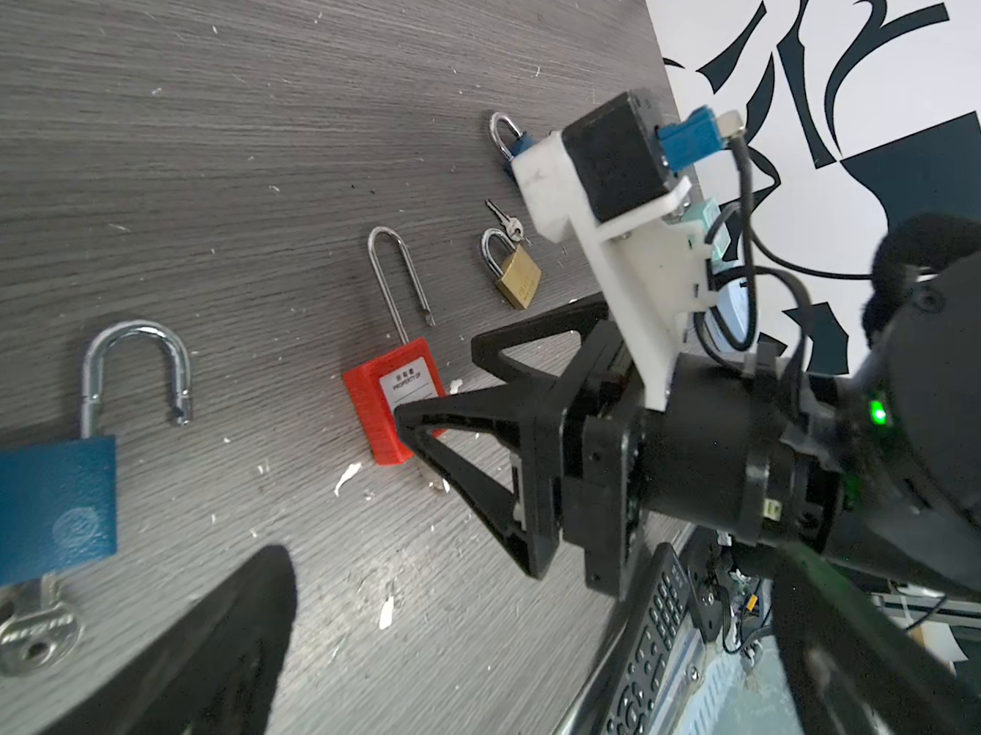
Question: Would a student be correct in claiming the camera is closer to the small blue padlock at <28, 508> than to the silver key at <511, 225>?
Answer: yes

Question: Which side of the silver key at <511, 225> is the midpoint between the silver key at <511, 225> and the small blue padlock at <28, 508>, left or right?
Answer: left

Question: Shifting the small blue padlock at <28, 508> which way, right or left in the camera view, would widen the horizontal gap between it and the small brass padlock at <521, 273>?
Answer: left

